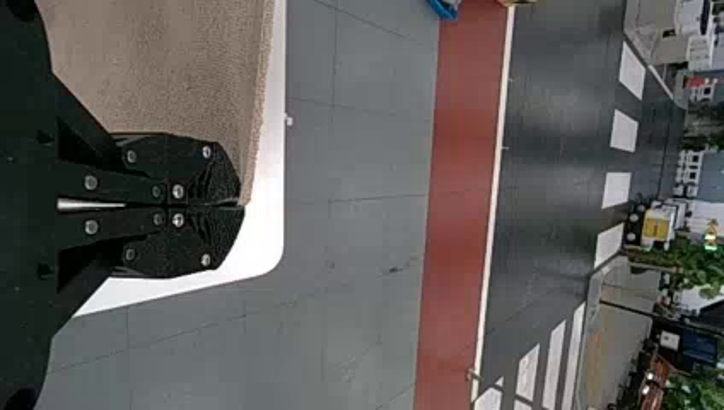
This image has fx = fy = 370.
How much distance lies between point <142, 363> and point <342, 272>, point to point?
A) 0.3m
B) 0.5m
C) 0.9m
=> C
How much distance lies between point <578, 371> and point <429, 310>, point to point?
A) 4.7m
B) 22.1m
C) 13.2m
D) 7.8m
=> A
How much distance lies between point <157, 359> and point <538, 29>, point to point?
A) 1.8m
B) 6.8m
C) 3.5m
=> C
